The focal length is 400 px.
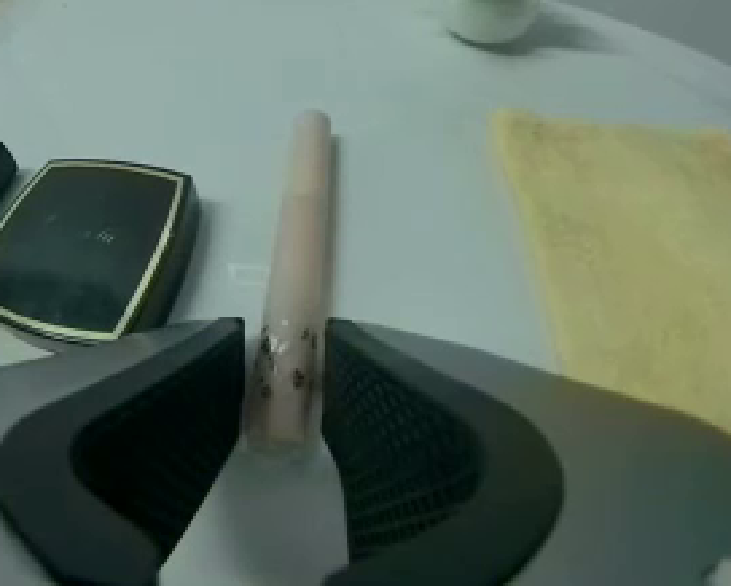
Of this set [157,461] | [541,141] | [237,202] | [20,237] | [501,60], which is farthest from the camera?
[501,60]

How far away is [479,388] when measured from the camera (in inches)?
3.36

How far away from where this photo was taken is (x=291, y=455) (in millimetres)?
125

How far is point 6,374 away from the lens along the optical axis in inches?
2.56

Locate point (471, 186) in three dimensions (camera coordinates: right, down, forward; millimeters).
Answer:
(43, -40, 160)

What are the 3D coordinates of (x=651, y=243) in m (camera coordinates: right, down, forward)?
(0.107, -0.011, 0.145)

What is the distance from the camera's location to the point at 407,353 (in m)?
0.101

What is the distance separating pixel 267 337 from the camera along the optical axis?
0.127m

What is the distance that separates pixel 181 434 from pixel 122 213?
7.2 cm

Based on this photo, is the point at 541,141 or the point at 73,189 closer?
the point at 73,189

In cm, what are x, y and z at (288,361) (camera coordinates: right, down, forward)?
(-2.2, 2.1, 12.5)

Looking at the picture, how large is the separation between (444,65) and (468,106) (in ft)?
0.124

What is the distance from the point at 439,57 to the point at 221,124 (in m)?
0.130

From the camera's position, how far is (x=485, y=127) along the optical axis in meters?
0.178

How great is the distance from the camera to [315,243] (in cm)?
13.4

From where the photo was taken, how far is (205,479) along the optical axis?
0.104 m

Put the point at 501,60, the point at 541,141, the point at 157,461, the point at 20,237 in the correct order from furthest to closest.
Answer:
the point at 501,60, the point at 541,141, the point at 20,237, the point at 157,461

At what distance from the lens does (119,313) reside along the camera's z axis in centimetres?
10.1

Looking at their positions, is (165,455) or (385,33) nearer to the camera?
(165,455)

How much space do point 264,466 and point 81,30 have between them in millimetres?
291

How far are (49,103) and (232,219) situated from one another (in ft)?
0.455

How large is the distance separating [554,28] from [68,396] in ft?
1.051

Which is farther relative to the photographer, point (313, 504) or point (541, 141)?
point (541, 141)
